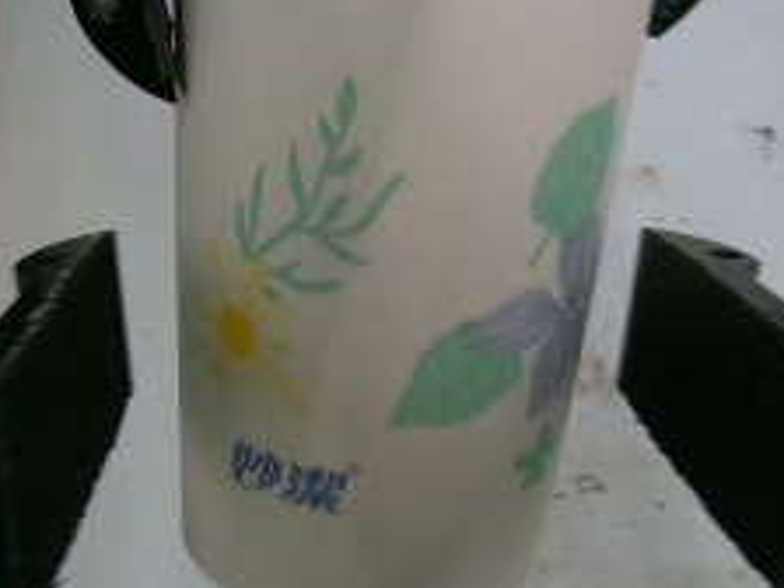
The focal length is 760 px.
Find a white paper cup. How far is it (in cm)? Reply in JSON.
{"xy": [414, 33], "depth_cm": 7.0}
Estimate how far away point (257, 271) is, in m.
0.079
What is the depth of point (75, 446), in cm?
8.3
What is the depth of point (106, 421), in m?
0.092
